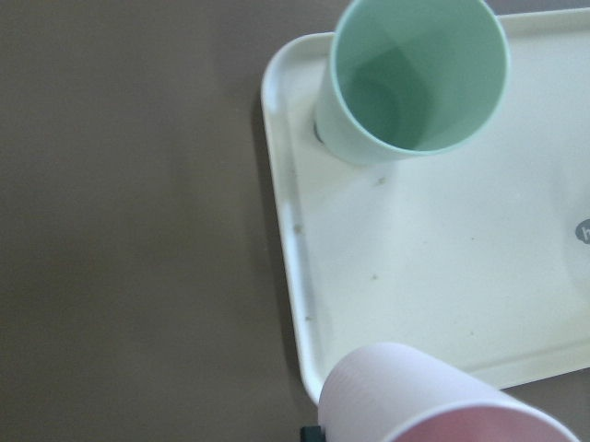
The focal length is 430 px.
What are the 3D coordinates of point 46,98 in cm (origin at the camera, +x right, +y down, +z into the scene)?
(-13.5, -6.8, 23.2)

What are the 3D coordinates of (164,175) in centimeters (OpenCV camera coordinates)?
(-7.3, -2.7, 24.0)

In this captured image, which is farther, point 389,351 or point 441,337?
point 441,337

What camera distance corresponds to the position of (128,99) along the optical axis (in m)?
0.238

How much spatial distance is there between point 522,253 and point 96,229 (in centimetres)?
25.4

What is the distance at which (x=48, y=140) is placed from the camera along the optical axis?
231 mm

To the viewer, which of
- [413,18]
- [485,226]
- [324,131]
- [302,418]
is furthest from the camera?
[485,226]

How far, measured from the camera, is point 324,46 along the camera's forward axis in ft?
0.814

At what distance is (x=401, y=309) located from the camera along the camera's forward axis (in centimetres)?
25.7

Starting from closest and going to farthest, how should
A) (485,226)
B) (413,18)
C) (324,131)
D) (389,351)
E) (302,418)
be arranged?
(389,351) < (413,18) < (324,131) < (302,418) < (485,226)

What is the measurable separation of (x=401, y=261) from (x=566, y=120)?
5.70 inches

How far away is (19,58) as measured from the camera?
9.08 inches

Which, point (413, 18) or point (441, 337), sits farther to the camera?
point (441, 337)

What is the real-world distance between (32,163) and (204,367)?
5.71 inches

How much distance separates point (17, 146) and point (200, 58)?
11.0 cm

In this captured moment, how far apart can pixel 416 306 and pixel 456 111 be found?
4.56 inches

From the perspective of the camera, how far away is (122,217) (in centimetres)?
23.6

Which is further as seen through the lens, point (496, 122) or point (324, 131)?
point (496, 122)

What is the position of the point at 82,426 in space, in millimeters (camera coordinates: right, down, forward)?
(-114, 109, 229)

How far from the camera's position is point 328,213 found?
252 mm

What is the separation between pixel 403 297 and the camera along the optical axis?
0.257 meters

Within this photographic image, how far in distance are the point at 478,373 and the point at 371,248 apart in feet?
0.334

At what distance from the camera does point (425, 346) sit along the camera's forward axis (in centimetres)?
25.8
